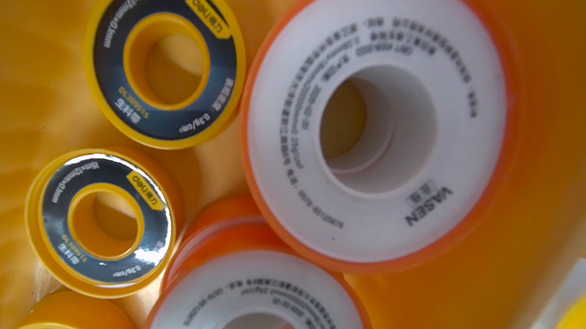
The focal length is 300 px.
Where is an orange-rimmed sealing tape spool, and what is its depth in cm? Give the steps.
Position in the image: (105, 263)
Edge pixels: (25, 222), (179, 222)
Size in the image = 179 - 25 = 154 px
Physical size ≈ 5.7 cm
Distance from the camera = focal length × physical size / size in the image = 300 × 5.7 / 154 = 11.1 cm
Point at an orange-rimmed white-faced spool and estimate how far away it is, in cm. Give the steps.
Position in the image: (394, 30)
Edge pixels: (243, 118), (516, 115)
Size in the image = √((516 - 243)² + (118 - 115)²) = 273 px
Physical size ≈ 7.3 cm
Distance from the camera = focal length × physical size / size in the image = 300 × 7.3 / 273 = 8.0 cm
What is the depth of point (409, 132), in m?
0.088
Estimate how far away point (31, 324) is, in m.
0.121
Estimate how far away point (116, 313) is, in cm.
13.8
